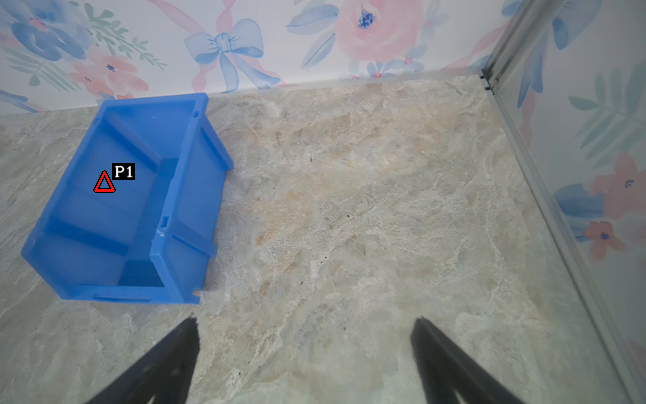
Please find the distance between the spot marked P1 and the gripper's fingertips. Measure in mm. 353 millimeters
